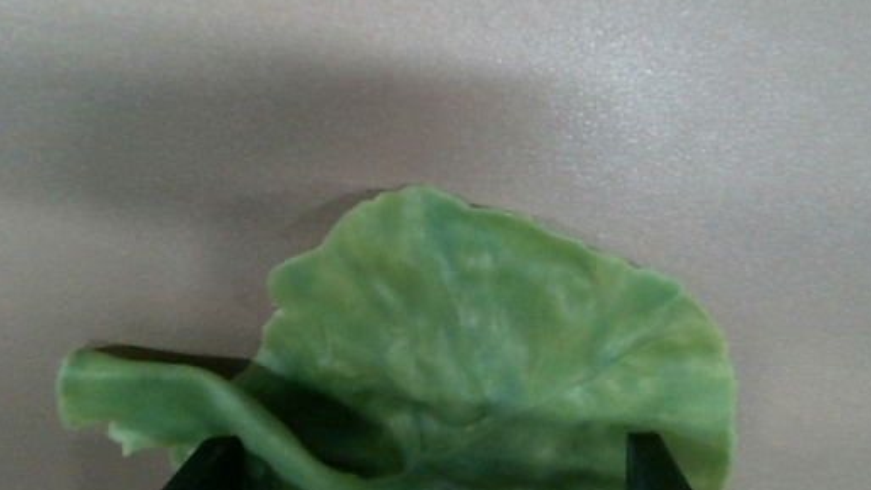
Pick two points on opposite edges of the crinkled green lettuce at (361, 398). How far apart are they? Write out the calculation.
Real size ≈ 14.2 cm
Opposite edges: (60, 398), (732, 398)
Size in the image = 732 - 60 = 672 px
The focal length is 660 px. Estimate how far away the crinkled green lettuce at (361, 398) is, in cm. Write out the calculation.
Distance from the camera = focal length * real size / size in the image = 660 * 14.2 / 672 = 13.9 cm
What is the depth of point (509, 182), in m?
0.14
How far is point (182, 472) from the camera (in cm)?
13.1
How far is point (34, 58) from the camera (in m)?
0.13
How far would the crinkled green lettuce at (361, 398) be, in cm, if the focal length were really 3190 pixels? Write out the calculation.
Distance from the camera = focal length * real size / size in the image = 3190 * 14.2 / 672 = 67.4 cm
